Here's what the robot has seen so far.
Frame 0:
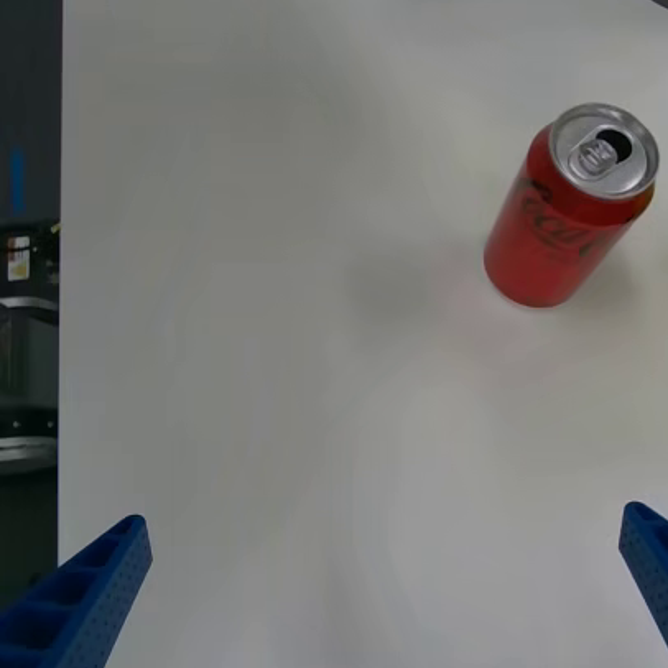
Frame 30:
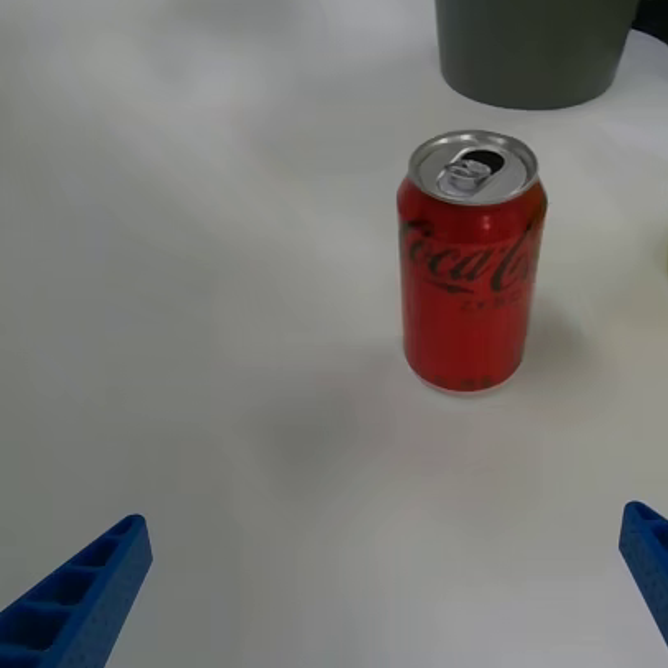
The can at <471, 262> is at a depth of 27.1 cm.
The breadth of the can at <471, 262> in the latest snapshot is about 6.1 cm.
